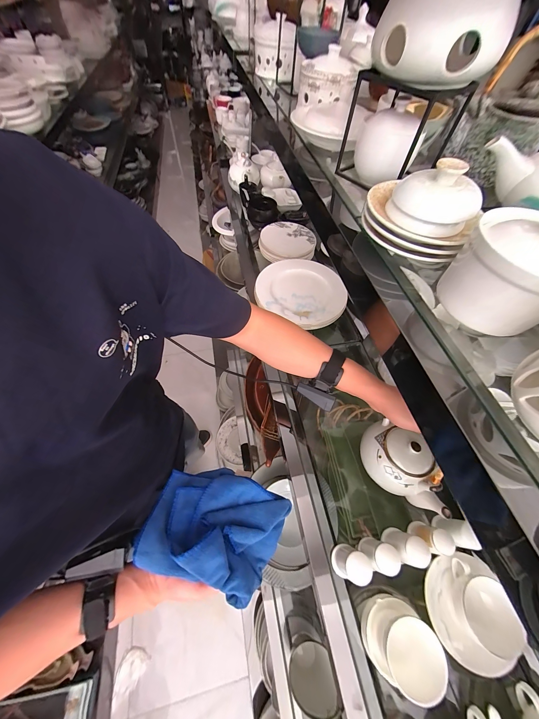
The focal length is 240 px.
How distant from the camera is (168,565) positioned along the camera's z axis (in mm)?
329

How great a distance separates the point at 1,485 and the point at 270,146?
1595 millimetres

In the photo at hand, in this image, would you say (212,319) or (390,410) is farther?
(390,410)

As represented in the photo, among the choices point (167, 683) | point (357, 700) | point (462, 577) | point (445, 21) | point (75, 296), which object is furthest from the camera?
point (167, 683)

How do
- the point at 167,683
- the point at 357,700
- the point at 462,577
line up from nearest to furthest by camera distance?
1. the point at 357,700
2. the point at 462,577
3. the point at 167,683

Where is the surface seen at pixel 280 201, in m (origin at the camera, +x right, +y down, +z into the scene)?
(0.046, -0.660, 1.008)

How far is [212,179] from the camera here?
1860 mm

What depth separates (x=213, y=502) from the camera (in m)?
0.40

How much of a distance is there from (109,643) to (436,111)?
188.8 centimetres

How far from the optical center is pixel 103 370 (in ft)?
0.72

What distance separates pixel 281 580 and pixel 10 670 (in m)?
0.55

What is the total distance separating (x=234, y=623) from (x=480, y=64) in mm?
1694

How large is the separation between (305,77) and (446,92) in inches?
17.03

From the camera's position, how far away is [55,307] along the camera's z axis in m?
0.18

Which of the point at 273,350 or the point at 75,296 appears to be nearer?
the point at 75,296

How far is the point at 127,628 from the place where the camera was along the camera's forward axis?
102.8 cm

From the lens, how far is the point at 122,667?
0.95 metres

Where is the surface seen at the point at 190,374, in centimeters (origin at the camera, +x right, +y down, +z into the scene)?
(-56.2, 10.4, 171.1)

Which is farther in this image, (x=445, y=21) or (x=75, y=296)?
(x=445, y=21)

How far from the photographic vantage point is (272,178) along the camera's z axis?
106.1cm

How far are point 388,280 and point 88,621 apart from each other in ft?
1.87

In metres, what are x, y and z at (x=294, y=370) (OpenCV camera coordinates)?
(0.042, 0.019, 0.404)

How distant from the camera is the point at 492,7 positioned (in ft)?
0.85
